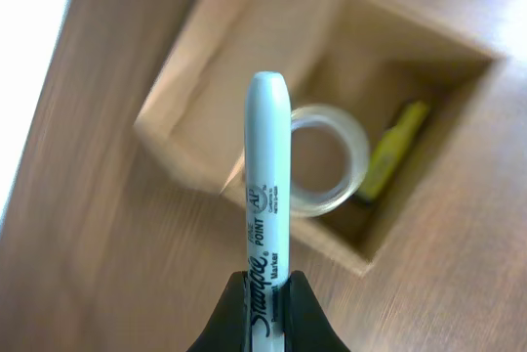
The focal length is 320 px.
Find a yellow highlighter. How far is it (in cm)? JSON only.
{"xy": [392, 147], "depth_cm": 32.2}
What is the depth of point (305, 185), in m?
0.349
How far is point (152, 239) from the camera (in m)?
0.379
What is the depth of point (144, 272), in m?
0.382
